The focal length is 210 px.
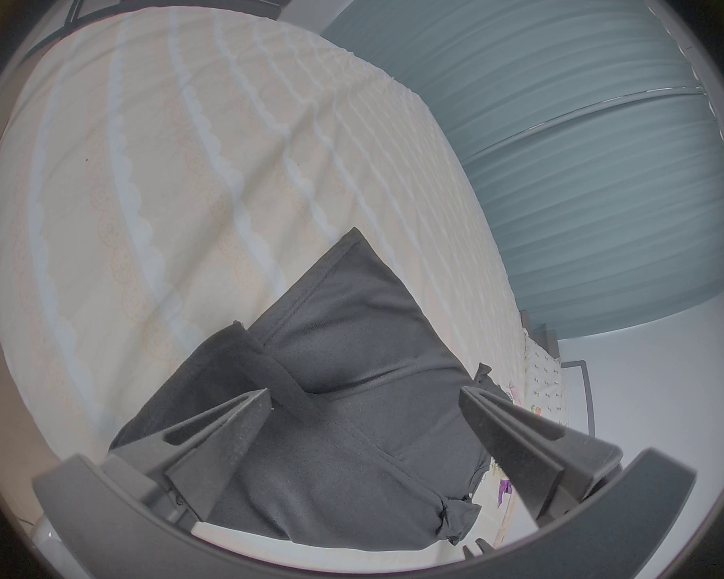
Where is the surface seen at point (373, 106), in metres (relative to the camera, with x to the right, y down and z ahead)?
(0.026, -0.422, 0.380)

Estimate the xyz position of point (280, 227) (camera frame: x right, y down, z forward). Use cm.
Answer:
(-7.0, -5.3, 16.8)

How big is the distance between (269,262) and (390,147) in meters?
0.358

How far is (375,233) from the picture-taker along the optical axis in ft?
0.845

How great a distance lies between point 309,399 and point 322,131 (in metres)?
0.309

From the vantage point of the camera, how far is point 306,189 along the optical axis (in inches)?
7.68

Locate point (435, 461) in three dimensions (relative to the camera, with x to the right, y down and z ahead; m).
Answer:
(0.116, 0.272, 0.254)

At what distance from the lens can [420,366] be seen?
26.2cm

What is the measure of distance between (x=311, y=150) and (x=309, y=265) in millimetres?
144

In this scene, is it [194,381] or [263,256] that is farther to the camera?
[263,256]

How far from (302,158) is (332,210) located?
6.9 centimetres

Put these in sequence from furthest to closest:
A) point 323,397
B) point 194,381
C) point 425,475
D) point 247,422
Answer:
point 425,475 → point 323,397 → point 194,381 → point 247,422

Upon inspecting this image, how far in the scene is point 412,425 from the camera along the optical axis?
0.230 meters

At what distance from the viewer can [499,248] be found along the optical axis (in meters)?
1.394

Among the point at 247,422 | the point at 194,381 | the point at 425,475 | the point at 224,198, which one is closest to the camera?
the point at 247,422

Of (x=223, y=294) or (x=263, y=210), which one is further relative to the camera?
(x=263, y=210)

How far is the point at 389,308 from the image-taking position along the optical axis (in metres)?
0.238

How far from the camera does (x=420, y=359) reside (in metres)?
0.263

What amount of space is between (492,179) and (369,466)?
5.404 ft

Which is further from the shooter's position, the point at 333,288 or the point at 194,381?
the point at 333,288

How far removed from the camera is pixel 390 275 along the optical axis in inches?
9.56

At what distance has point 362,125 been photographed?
0.313 metres

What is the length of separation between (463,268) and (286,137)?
0.453 metres
